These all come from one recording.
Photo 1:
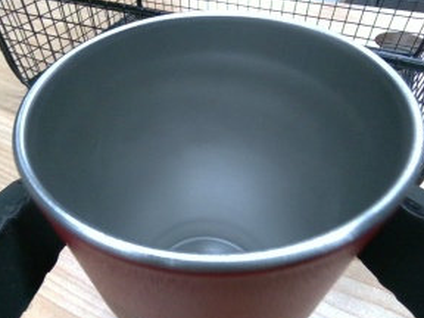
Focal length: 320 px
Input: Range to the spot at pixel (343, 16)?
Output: Approx. 40.2 cm
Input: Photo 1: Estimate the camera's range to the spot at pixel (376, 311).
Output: Approx. 16.7 cm
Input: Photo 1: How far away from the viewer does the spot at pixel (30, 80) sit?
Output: Approx. 29.8 cm
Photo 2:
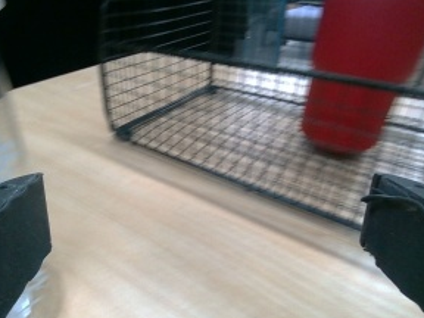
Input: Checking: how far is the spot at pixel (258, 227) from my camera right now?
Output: Approx. 23.1 cm
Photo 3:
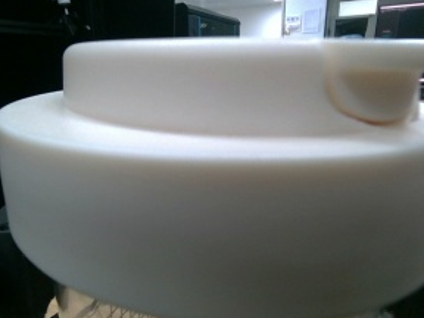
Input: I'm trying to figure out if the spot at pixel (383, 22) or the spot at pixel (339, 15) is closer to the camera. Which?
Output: The spot at pixel (383, 22)
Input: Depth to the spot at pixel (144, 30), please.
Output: Approx. 121.0 cm
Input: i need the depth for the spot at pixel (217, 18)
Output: Approx. 156.6 cm
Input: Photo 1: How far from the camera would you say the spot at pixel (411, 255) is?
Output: Approx. 7.5 cm
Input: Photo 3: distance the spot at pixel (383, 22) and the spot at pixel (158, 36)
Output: Approx. 109.7 cm
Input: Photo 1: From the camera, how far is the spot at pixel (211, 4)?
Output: Approx. 44.2 cm
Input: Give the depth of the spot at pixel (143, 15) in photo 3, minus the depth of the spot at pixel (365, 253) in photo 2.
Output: 97.5 cm
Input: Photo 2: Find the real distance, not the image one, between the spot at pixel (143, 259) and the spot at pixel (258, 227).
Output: Approx. 8.4 cm
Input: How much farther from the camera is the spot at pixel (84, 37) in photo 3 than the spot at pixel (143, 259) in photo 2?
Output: 97.9 cm
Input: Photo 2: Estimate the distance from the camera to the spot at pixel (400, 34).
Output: Approx. 24.5 cm
